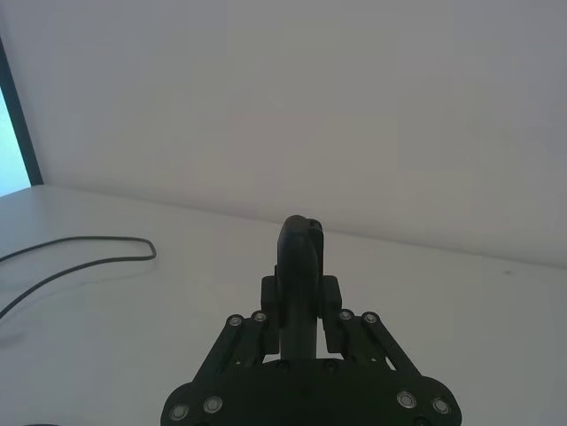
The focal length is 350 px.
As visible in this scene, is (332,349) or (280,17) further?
(280,17)

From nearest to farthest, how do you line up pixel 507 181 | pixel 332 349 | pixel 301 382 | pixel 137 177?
pixel 301 382 → pixel 332 349 → pixel 507 181 → pixel 137 177

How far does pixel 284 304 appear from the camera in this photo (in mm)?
156

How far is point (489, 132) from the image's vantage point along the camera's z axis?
468mm

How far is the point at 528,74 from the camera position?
428 mm

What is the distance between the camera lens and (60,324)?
363 mm

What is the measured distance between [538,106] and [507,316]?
26.6 cm

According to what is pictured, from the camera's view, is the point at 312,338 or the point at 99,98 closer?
the point at 312,338

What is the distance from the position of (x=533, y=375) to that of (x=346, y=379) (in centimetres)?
32.1

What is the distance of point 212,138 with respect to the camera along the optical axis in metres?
0.598

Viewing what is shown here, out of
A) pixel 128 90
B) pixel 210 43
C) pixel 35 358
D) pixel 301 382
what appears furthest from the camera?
pixel 128 90

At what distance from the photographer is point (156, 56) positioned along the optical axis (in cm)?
56.5

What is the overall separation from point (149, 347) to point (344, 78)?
419mm

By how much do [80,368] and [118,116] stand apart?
46.8cm

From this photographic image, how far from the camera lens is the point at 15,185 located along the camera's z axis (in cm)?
77.6

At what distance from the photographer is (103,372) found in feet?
1.018

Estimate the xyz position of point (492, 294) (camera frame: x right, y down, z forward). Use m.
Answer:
(0.259, 0.102, 0.433)

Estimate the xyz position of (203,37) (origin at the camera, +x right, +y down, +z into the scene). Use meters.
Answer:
(-0.126, -0.268, 0.530)

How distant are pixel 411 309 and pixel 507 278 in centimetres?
17.0

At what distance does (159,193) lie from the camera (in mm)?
679

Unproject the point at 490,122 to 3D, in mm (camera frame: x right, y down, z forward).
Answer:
(275, -122, 462)

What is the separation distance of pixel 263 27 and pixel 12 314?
1.568ft

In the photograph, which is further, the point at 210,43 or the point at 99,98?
the point at 99,98
